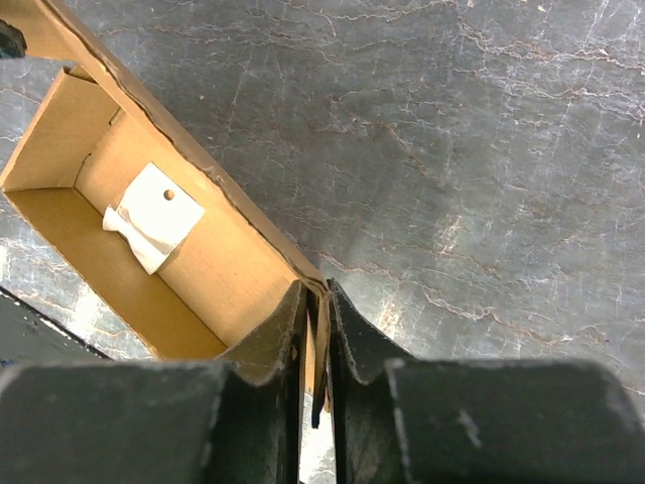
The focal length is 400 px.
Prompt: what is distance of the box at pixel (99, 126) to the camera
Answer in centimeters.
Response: 25.9 centimeters from the camera.

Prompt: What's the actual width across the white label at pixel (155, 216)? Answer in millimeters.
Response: 51 millimeters, roughly.

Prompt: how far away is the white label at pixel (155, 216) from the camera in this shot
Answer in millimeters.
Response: Close to 270 millimeters.

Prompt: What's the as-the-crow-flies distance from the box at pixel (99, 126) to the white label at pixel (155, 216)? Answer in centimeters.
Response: Roughly 6.9 centimeters in a straight line.

